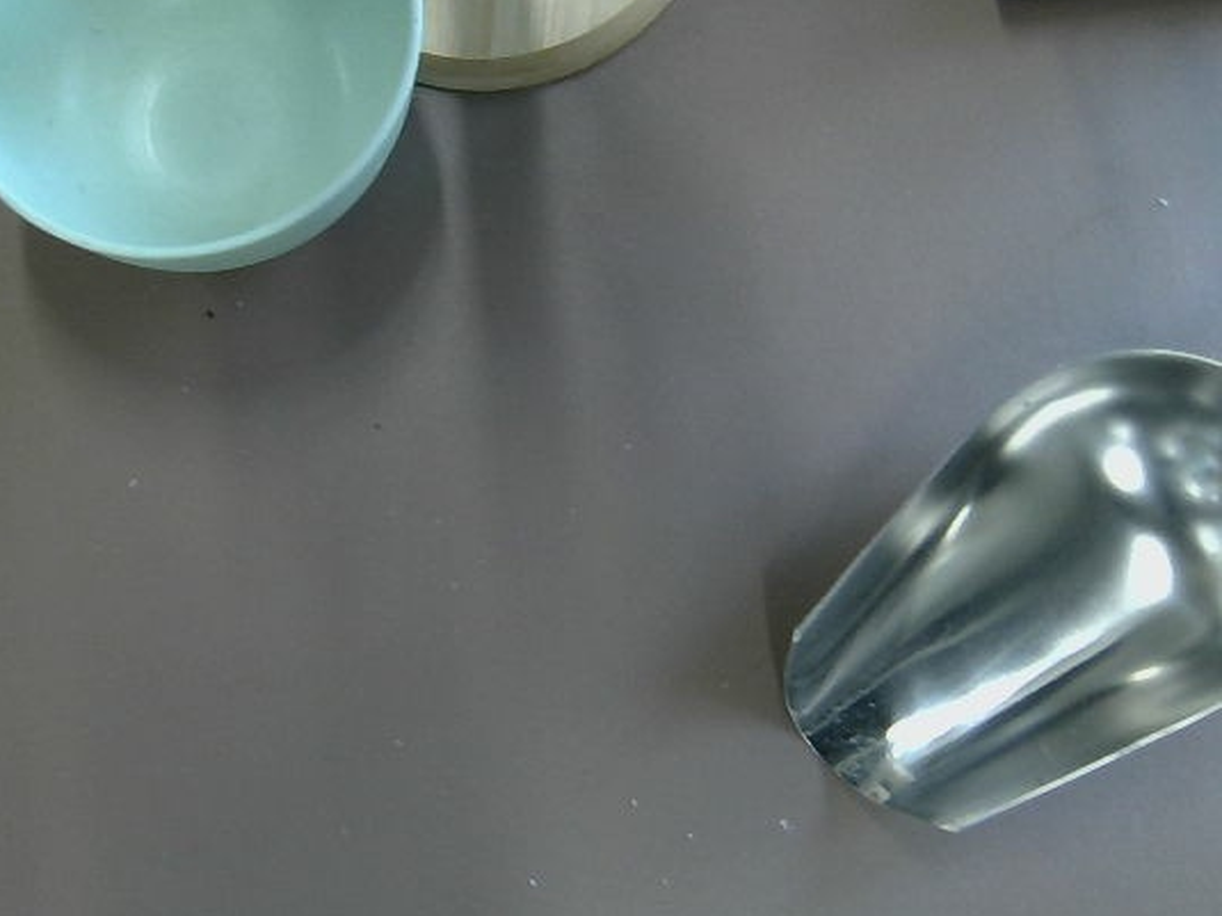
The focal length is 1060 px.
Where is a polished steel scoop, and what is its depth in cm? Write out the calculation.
Pixel: (1017, 636)
Edges: (962, 448), (1110, 759)
Apparent span = √((1110 - 962)² + (759 - 448)²) = 344 px
Real span ≈ 9.6 cm
Depth = focal length × real span / apparent span = 1060 × 9.6 / 344 = 29.6 cm
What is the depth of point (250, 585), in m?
0.32
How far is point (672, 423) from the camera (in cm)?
32.4
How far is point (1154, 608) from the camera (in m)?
0.29
